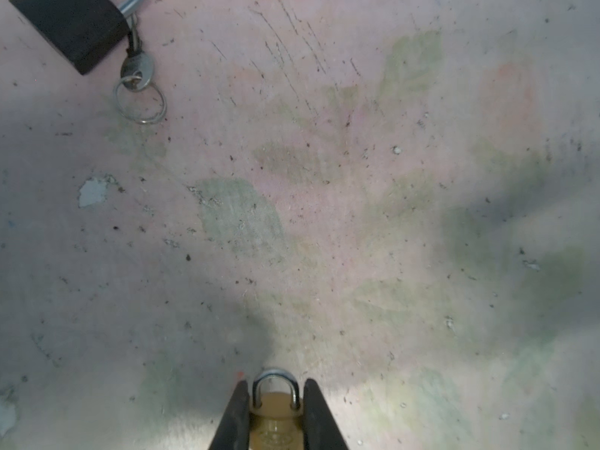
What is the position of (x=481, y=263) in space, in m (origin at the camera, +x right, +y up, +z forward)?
(0.097, -0.020, 0.146)

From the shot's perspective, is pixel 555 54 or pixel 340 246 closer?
pixel 340 246

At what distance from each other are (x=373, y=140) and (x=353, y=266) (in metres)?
0.061

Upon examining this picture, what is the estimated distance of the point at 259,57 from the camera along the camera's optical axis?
0.414 feet

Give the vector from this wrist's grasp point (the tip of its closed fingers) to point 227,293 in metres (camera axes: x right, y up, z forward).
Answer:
(-0.023, 0.029, 0.023)

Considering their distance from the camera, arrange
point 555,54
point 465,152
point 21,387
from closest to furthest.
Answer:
1. point 21,387
2. point 465,152
3. point 555,54

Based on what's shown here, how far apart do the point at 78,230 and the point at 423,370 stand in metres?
0.176

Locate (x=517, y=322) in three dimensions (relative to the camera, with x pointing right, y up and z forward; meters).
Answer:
(0.119, -0.051, 0.149)

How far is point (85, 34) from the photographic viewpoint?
99mm

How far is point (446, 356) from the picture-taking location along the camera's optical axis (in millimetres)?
136

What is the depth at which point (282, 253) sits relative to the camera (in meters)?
0.120

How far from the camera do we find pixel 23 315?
0.091 meters

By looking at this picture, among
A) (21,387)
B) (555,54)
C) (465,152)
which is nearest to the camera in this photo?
(21,387)

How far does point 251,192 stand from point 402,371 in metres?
0.113

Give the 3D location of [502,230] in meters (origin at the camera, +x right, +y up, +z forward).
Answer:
(0.110, -0.004, 0.151)

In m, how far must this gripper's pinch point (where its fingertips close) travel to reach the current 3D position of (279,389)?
0.003

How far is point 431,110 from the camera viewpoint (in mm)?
147

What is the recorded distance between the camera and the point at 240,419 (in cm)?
6.6

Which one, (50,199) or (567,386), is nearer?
(50,199)

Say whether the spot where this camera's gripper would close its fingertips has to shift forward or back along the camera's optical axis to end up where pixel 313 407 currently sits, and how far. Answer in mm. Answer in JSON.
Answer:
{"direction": "back", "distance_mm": 19}

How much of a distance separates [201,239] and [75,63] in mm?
83

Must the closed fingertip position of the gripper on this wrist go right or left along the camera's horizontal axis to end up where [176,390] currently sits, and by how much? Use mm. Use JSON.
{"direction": "left", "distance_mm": 45}

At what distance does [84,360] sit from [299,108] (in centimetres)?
14.4

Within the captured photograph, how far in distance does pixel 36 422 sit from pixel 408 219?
0.189m

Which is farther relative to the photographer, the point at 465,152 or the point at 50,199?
the point at 465,152

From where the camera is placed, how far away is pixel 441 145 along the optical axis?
0.481 ft

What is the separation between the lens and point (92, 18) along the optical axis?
0.100 meters
